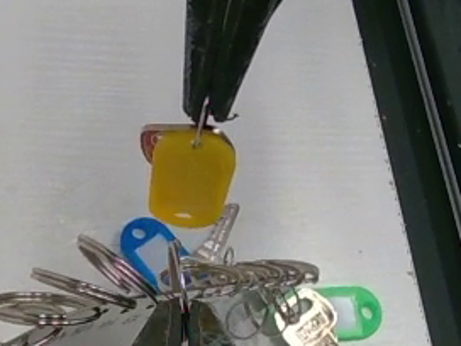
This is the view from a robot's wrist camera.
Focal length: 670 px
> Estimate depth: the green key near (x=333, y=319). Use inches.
10.7 inches.
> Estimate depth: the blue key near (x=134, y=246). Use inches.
10.8 inches.
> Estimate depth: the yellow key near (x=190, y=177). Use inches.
7.0 inches.
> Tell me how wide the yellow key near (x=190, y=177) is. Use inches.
0.8 inches.
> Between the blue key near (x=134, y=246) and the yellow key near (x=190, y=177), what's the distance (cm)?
10.0 centimetres.
